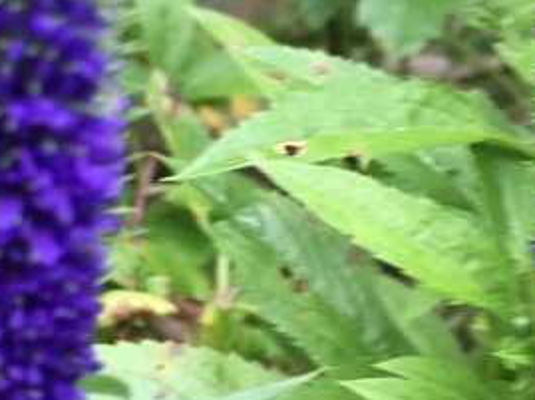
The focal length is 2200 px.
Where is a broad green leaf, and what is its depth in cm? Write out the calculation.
Location: (351, 120)
Opposite edges: (179, 172), (518, 128)
Apparent size = sqrt((518 - 179)^2 + (172 - 128)^2) = 342 px
Real size: about 5.6 cm
Depth = focal length * real size / apparent size = 2200 * 5.6 / 342 = 36.0 cm
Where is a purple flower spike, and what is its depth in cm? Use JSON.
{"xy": [12, 231], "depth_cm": 27.9}
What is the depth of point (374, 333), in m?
0.40
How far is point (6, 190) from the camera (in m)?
0.28
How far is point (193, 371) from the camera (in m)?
0.42
